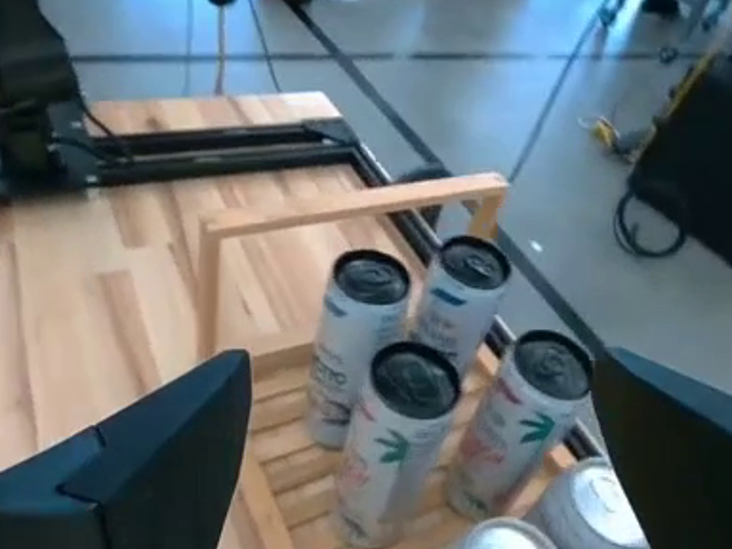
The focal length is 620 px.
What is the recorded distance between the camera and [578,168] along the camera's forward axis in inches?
101.67

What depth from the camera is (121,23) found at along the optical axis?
2777mm

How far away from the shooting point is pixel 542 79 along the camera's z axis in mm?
3282

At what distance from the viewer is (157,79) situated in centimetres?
248.0

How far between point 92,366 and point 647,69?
13.036 ft

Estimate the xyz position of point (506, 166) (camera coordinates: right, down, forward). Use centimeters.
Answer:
(56.6, -43.5, 249.9)

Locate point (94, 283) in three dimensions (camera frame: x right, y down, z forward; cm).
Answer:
(-24.8, 0.8, 56.8)

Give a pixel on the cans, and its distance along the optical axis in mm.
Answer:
(405, 416), 334 mm

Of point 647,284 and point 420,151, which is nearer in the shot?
point 647,284

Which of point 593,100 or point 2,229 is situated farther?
point 593,100

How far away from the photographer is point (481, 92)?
9.838 ft

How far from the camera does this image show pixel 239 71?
105.66 inches

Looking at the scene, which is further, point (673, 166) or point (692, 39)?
point (692, 39)

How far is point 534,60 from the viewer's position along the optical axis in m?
3.474

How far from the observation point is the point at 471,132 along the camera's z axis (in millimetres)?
2672

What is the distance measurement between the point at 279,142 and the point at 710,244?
205.2 cm

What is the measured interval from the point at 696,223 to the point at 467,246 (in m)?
2.195

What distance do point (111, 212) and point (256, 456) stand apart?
0.320 metres
